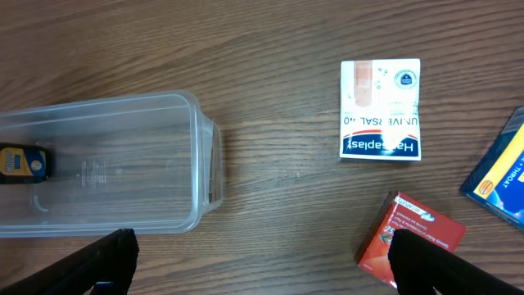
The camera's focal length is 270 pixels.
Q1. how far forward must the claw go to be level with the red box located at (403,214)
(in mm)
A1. 140 millimetres.

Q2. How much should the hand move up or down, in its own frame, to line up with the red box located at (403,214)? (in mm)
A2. Down by 99 millimetres.

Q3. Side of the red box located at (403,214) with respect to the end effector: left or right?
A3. Right.

